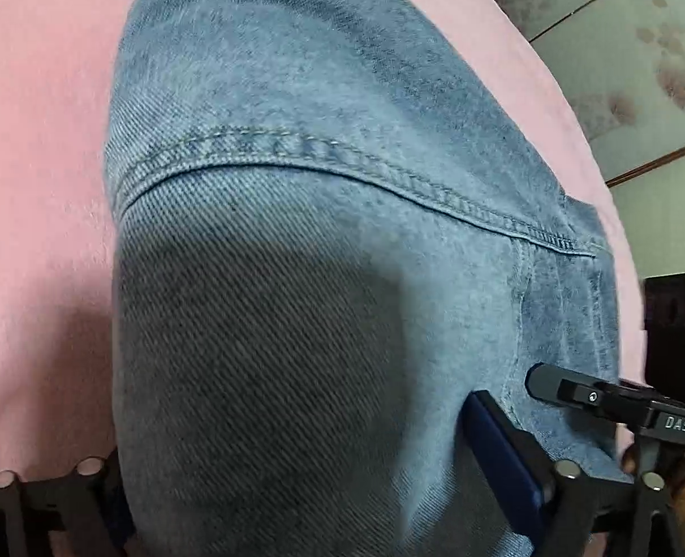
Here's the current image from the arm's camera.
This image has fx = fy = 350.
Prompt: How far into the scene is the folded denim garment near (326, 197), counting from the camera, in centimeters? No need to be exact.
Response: 7 centimeters

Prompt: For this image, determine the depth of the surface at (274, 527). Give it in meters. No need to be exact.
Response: 0.05 meters

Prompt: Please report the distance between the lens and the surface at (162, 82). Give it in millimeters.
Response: 68 millimeters

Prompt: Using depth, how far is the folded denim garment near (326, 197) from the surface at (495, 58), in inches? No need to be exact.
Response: 17 inches

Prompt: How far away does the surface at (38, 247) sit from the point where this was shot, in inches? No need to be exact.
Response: 3 inches

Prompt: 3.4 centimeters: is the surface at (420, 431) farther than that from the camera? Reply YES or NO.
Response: YES

